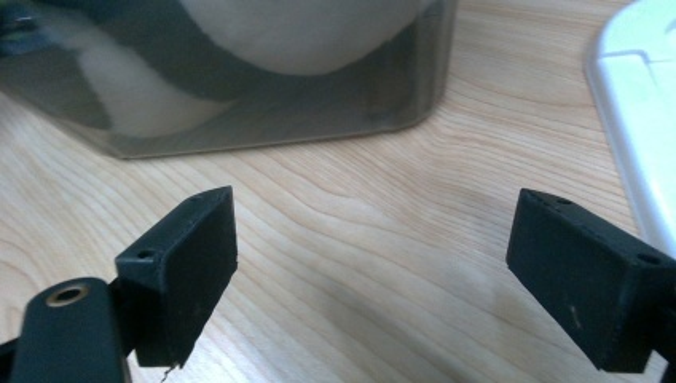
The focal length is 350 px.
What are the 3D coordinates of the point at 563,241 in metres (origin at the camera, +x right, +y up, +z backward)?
(0.050, -0.011, -0.076)

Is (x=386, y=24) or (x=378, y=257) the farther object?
(x=378, y=257)

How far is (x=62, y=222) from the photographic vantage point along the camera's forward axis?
18.2 cm

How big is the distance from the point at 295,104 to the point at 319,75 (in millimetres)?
19

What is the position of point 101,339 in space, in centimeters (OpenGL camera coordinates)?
(-3.4, -2.1, -4.9)

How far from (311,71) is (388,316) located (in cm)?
9.0

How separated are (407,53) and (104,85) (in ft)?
0.375

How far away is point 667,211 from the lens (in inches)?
4.19

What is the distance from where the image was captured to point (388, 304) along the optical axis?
121 millimetres

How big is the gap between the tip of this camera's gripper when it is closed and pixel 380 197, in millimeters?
34

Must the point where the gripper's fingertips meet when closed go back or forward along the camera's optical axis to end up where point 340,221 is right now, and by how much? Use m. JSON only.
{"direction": "forward", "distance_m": 0.031}

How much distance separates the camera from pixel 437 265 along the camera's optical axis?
0.406 feet

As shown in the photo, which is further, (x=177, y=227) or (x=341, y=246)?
(x=341, y=246)

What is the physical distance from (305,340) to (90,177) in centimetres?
16.2

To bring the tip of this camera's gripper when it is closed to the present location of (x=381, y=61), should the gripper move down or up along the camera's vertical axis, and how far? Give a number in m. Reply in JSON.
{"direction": "up", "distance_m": 0.052}

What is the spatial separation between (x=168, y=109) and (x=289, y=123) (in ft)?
0.167

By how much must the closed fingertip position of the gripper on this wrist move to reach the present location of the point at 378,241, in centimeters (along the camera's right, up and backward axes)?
(0.7, -1.3, -2.2)

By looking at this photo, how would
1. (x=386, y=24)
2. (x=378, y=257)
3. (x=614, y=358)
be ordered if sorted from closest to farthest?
(x=614, y=358) → (x=386, y=24) → (x=378, y=257)

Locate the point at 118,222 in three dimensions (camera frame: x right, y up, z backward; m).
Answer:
(-0.109, -0.016, -0.172)

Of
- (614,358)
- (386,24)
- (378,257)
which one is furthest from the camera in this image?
(378,257)

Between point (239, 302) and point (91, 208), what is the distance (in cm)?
11.0

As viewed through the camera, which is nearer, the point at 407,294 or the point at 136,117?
the point at 407,294

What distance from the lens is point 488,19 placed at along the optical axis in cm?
18.8

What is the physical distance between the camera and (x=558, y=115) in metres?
0.145

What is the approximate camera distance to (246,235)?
0.150 meters

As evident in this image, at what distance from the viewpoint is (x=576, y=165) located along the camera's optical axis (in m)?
0.131

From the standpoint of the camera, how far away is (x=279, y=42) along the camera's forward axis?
0.113 meters
